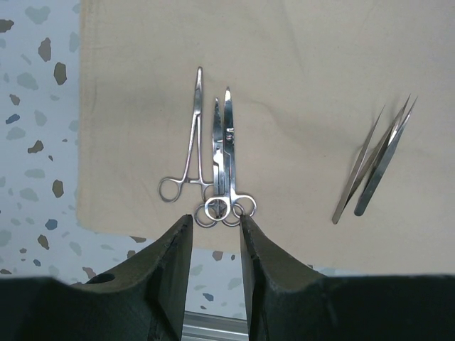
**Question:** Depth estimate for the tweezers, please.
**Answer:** 28.4 cm.

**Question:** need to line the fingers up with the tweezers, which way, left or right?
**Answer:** Right.

